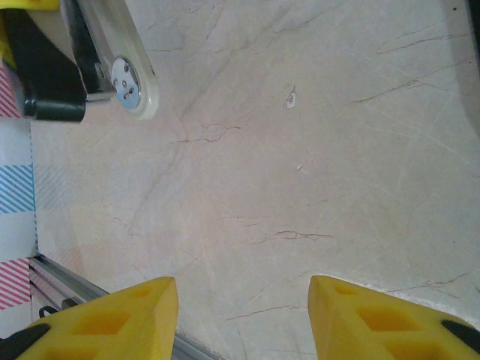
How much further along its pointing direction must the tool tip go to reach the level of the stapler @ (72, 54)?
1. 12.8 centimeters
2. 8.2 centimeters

2

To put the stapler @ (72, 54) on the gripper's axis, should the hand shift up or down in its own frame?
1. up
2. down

1

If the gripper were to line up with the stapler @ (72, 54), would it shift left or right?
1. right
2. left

2

